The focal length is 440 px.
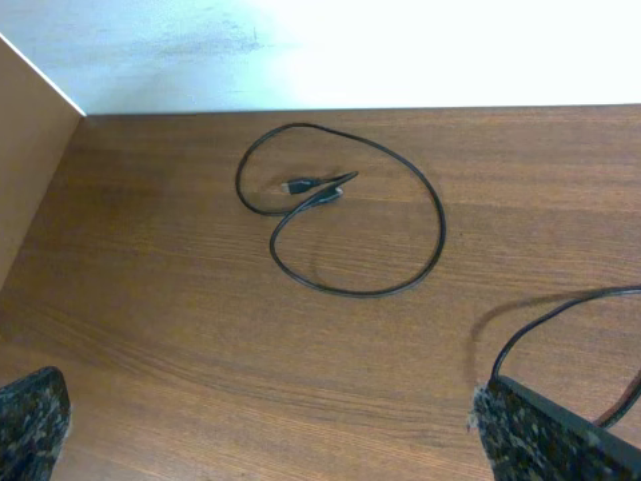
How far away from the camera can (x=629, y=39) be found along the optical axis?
476 millimetres

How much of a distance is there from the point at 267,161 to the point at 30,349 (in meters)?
0.441

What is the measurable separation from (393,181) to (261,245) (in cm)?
19.3

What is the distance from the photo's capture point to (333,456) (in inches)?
17.85

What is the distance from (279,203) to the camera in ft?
1.968

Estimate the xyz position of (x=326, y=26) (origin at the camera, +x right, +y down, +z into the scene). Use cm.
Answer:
(0.6, -25.7, 52.0)

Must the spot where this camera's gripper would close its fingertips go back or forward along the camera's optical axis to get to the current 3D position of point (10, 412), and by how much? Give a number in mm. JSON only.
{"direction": "back", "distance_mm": 26}

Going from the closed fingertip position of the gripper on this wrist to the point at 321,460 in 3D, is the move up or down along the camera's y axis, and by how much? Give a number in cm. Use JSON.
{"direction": "down", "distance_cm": 19.7}

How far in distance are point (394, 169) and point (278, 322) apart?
25.0cm

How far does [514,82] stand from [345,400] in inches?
16.91

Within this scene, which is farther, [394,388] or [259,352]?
[259,352]

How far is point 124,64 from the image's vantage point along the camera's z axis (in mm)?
641

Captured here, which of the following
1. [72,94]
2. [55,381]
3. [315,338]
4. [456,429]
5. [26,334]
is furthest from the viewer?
[72,94]

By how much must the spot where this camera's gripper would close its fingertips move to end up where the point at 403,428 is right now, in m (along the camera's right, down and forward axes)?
(0.094, 0.158, 0.357)

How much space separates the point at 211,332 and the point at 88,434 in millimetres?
201

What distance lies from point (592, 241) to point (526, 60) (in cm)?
21.7

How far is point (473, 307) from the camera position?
0.487 meters

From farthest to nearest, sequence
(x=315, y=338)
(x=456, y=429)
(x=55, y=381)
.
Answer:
1. (x=315, y=338)
2. (x=456, y=429)
3. (x=55, y=381)

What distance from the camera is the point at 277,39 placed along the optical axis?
551mm

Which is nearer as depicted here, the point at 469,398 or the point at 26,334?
the point at 469,398

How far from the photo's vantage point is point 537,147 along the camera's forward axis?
0.550m

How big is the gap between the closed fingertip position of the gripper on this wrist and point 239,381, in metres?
0.442

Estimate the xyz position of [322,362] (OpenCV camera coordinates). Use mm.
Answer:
(1, 139, 496)

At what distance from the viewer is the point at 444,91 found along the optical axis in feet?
1.909

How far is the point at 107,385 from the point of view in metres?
0.540

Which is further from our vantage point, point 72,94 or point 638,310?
point 72,94

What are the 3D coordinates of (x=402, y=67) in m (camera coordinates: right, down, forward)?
(0.102, -0.219, 0.559)
